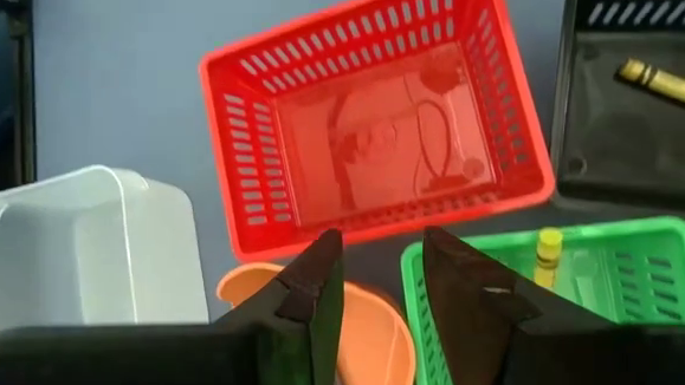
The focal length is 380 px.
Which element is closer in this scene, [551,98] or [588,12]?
[588,12]

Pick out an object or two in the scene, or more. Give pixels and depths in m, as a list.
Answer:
- yellow crayon [547, 255]: 0.150 m
- red tray [376, 130]: 0.232 m
- green tray [583, 284]: 0.200 m

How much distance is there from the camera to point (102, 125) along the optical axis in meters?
0.292

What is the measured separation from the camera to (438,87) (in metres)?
0.222

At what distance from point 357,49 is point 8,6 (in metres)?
0.293

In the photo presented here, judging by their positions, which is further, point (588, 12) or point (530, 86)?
point (530, 86)

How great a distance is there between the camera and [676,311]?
0.505 feet

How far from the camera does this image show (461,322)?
3.10 inches

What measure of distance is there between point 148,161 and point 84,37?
0.120 metres

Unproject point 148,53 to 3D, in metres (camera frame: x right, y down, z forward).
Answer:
(-0.144, -0.103, 0.283)

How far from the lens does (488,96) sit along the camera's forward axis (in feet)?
0.656

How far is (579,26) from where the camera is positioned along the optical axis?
19.6cm

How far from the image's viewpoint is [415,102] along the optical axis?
22.6cm

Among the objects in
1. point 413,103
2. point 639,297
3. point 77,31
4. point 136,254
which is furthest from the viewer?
point 77,31

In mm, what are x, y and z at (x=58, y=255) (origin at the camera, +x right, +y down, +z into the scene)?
(-209, 47, 283)

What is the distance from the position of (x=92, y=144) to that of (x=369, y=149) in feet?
0.713

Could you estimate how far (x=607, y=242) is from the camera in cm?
19.2

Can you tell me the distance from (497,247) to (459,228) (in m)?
0.058
